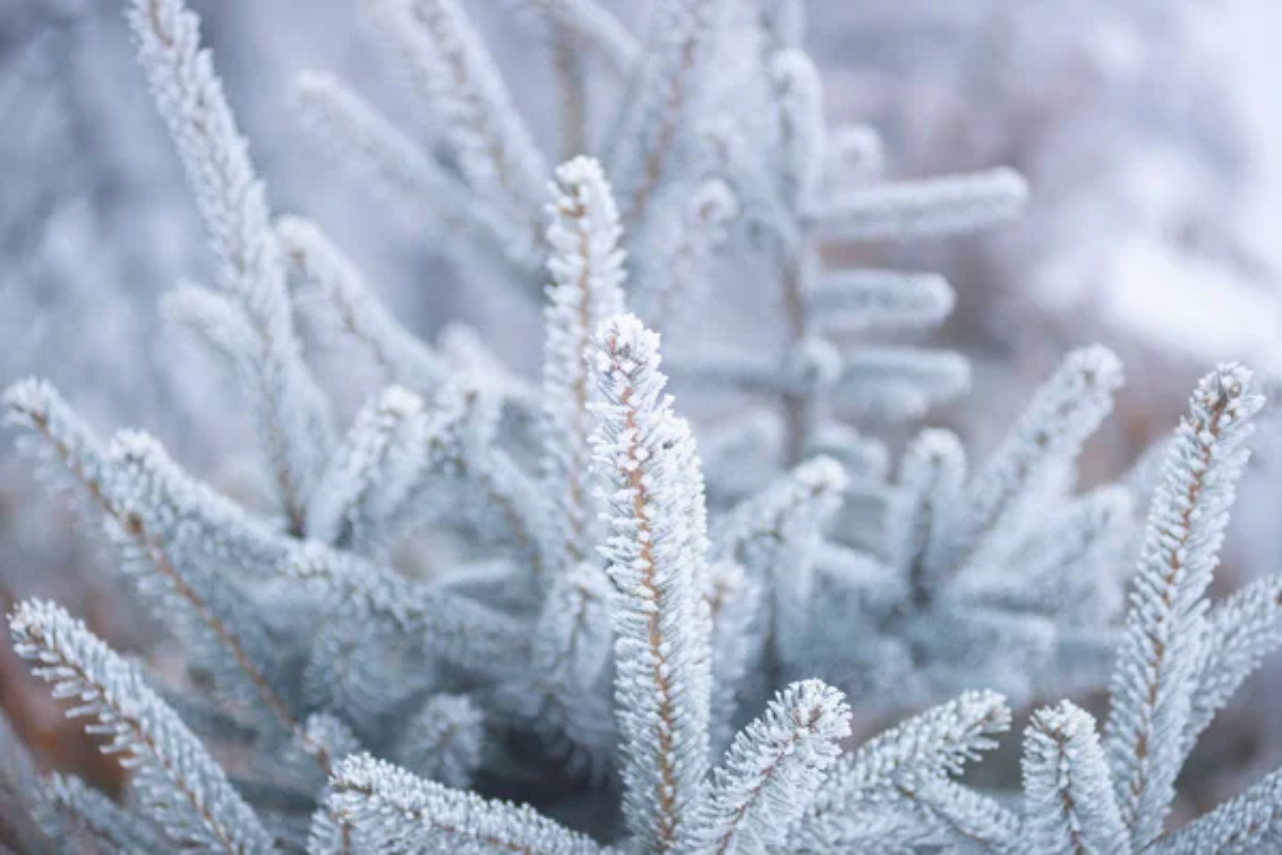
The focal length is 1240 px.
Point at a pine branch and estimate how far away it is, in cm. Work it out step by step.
Position in the image: (652, 582)
Endpoints: (631, 317), (674, 847)
Span in the image = sqrt((674 - 631)**2 + (847 - 317)**2) = 532 px
True span ~ 14.1 cm
Depth = focal length * true span / span in the image = 1240 * 14.1 / 532 = 32.9 cm
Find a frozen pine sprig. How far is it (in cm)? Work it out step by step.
Position in the image: (1174, 599)
Endpoints: (1131, 843), (1229, 364)
Span in the image = sqrt((1229 - 1131)**2 + (843 - 364)**2) = 489 px
True span ~ 14.8 cm
Depth = focal length * true span / span in the image = 1240 * 14.8 / 489 = 37.5 cm
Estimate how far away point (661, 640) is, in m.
0.334
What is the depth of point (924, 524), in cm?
50.9
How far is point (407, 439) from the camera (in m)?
0.436
